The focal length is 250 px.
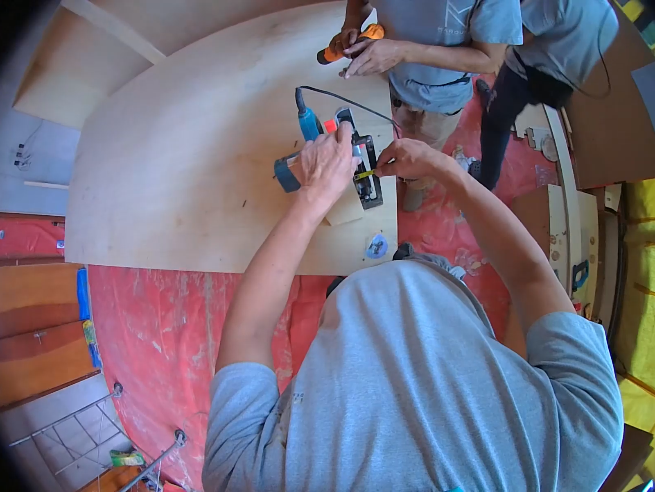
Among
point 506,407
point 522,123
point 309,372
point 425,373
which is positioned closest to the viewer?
point 506,407

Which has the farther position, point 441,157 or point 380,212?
point 380,212

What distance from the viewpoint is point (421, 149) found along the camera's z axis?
41.9 cm

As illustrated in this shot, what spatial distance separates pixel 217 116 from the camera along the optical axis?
33.41 inches

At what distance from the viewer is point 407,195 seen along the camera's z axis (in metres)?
1.445

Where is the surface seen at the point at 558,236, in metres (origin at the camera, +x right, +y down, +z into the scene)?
(1.209, -0.062, 0.907)

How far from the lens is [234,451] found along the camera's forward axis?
0.618 ft

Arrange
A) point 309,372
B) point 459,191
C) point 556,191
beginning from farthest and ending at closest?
1. point 556,191
2. point 459,191
3. point 309,372

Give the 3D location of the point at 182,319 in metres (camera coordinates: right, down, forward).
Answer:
(-1.214, 0.593, 1.779)

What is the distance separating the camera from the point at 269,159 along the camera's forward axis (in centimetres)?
79.9

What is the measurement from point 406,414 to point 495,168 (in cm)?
143.7

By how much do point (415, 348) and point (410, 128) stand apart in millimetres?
1005

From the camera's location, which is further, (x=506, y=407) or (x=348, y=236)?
(x=348, y=236)

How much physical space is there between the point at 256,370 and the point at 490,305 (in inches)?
60.80

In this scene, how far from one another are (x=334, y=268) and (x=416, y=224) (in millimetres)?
919

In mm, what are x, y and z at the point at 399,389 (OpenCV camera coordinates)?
(71, 145, 218)

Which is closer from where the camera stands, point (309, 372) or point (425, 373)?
point (425, 373)

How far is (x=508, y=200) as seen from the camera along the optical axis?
1418mm

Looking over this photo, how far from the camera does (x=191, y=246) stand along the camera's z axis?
84.8cm

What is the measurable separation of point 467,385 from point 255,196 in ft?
2.535

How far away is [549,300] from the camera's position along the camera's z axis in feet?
0.807

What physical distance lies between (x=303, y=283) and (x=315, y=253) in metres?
0.919

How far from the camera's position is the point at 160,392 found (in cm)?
188.4
